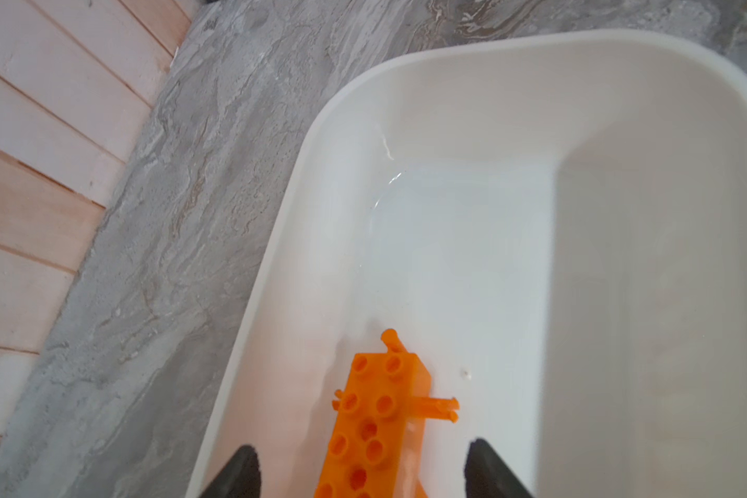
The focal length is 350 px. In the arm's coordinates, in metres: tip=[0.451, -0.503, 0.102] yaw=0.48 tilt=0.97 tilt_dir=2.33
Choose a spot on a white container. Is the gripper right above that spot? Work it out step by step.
White container: at (536, 206)
Going straight down, the gripper lands at: (405, 456)
Offset right in the image ≈ 0.070 m
Offset up in the image ≈ 0.107 m
Image right, in the arm's axes = (cos(yaw), sin(yaw)) = (cos(0.48), sin(0.48)) = (0.887, 0.462)
Image up, in the arm's axes = (-sin(yaw), cos(yaw)) = (-0.462, 0.887)
Move = offset right × image right + offset up × image up = 0.070 × (0.887, 0.462) + 0.107 × (-0.462, 0.887) = (0.013, 0.127) m
Goal = tip + move = (0.451, -0.503) + (0.013, 0.127) = (0.464, -0.376) m
Length of the move = √(0.013² + 0.127²) = 0.128 m
Lined up (within 0.02 m)? 0.128 ≥ 0.02, so no
